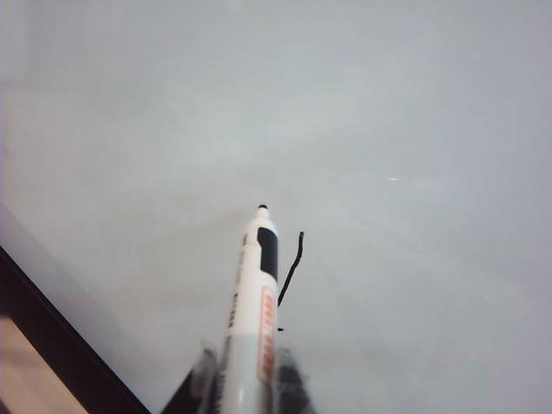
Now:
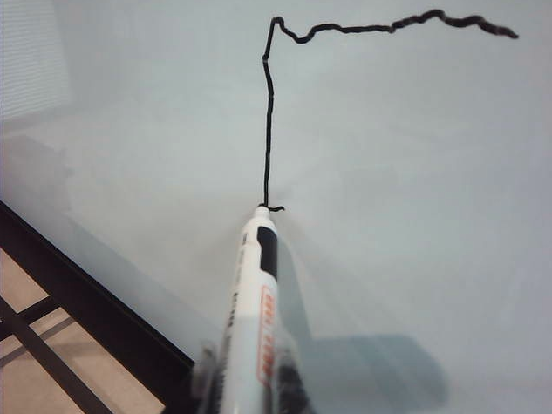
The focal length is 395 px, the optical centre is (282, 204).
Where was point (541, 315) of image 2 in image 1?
out of view
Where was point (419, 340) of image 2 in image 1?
out of view
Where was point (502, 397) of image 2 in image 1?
out of view
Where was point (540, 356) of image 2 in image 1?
out of view
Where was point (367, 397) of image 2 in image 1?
out of view
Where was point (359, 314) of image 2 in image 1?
out of view
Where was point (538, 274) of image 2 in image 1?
out of view
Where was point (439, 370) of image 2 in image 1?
out of view
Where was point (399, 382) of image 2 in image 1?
out of view
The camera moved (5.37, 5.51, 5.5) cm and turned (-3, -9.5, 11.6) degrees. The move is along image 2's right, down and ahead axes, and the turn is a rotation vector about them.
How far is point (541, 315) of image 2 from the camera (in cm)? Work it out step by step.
Match in image 1: out of view, so can't triangulate
Estimated depth ≈ 12.5 cm
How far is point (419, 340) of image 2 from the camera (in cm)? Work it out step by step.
Match in image 1: out of view, so can't triangulate
Estimated depth ≈ 16.2 cm
